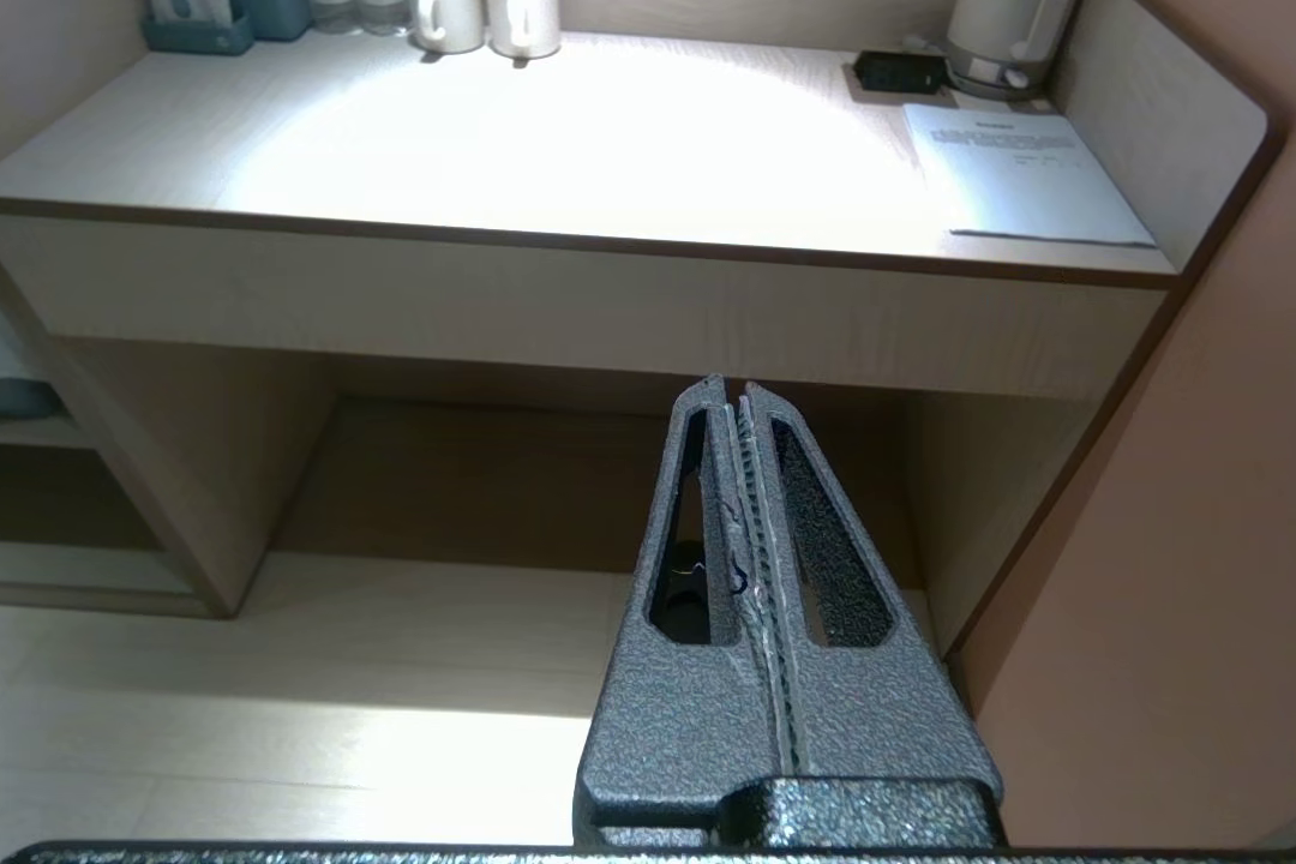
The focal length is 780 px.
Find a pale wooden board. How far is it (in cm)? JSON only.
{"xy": [258, 289], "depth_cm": 77.1}
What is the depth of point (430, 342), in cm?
80.2
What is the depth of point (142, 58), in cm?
94.0
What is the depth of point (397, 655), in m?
1.225
